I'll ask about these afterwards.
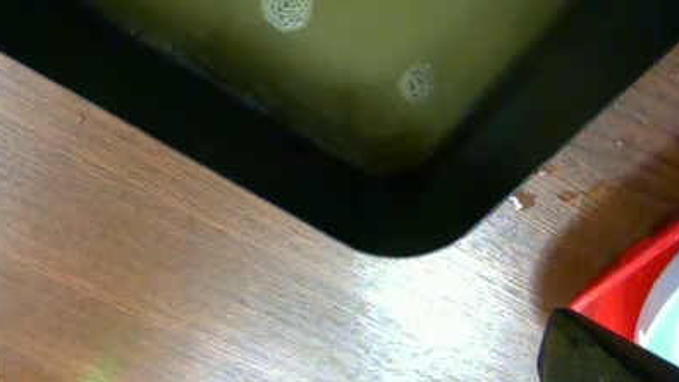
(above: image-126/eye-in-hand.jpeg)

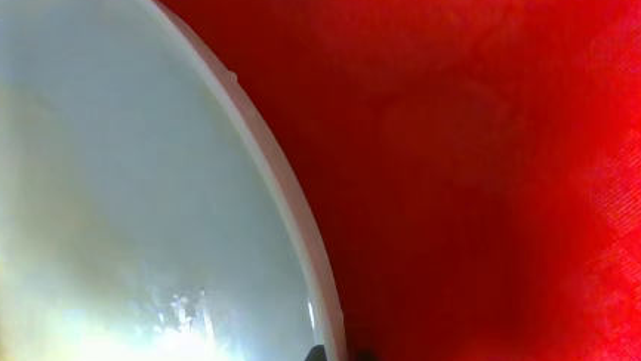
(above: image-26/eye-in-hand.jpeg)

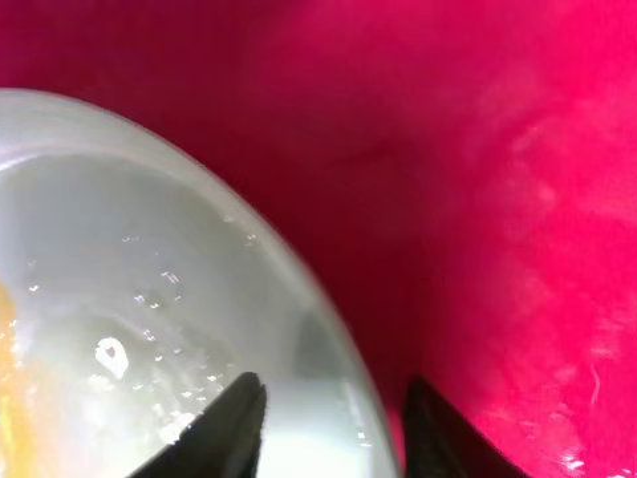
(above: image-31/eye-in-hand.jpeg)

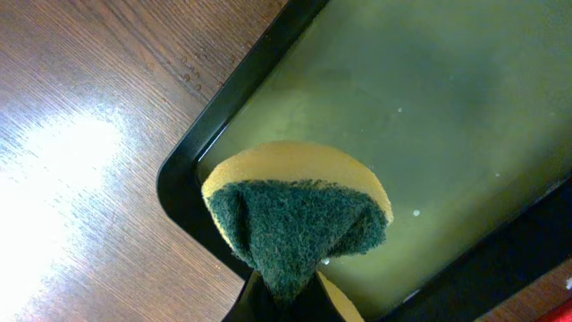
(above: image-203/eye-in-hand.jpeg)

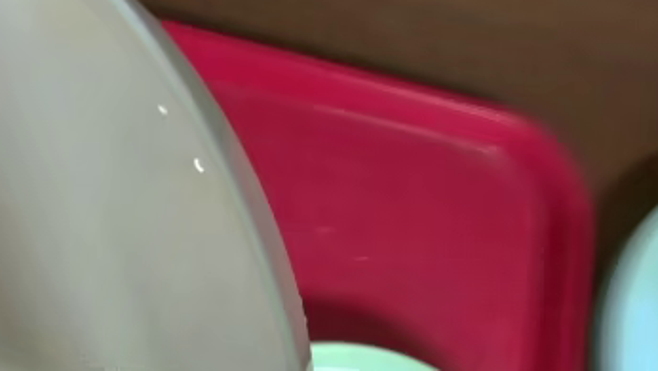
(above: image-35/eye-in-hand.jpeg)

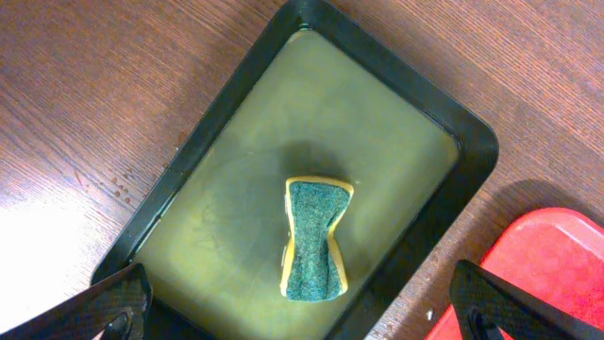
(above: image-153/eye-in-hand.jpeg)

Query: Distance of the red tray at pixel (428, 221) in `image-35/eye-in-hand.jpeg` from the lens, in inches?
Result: around 11.1 inches
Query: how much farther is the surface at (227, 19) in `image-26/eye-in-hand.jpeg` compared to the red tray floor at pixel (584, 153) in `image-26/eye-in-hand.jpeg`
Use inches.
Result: around 0.9 inches
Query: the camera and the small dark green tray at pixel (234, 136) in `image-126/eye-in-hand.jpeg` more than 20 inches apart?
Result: no
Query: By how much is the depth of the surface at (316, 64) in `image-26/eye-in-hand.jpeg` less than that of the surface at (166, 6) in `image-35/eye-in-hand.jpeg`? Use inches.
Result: 7.0 inches
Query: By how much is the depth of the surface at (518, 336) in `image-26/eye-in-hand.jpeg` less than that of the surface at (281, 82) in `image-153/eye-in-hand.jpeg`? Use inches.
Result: 6.6 inches
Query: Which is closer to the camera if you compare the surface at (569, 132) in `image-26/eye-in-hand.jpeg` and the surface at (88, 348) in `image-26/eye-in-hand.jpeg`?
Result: the surface at (569, 132) in `image-26/eye-in-hand.jpeg`
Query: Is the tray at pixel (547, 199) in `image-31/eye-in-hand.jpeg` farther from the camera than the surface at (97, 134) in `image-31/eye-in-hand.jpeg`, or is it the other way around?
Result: the surface at (97, 134) in `image-31/eye-in-hand.jpeg`
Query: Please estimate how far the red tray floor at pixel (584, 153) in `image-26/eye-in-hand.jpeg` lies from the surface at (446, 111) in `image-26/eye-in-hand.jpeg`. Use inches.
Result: around 0.9 inches
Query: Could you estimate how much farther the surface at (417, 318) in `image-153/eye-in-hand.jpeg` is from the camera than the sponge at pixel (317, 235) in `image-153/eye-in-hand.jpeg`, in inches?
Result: around 1.5 inches
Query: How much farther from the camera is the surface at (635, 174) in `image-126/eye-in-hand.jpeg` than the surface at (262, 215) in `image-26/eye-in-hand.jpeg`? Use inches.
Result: 4.2 inches
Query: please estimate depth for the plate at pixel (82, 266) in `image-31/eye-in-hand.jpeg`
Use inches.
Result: around 4.5 inches
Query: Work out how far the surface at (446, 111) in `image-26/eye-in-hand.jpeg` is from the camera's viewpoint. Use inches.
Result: around 3.2 inches
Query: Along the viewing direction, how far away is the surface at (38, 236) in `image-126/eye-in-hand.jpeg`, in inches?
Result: around 8.9 inches
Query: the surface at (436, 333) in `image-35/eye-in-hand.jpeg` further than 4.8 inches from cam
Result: yes
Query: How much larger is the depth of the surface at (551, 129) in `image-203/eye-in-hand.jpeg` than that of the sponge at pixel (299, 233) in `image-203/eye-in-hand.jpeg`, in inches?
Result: around 3.7 inches
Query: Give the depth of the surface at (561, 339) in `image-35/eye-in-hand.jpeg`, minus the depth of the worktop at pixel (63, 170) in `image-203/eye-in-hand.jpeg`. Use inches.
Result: 2.4 inches
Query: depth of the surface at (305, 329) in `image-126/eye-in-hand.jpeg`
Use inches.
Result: around 10.0 inches
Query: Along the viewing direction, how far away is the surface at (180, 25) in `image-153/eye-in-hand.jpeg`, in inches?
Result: around 9.8 inches
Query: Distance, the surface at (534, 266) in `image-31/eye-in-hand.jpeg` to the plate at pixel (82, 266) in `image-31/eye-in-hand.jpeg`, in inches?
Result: around 4.3 inches
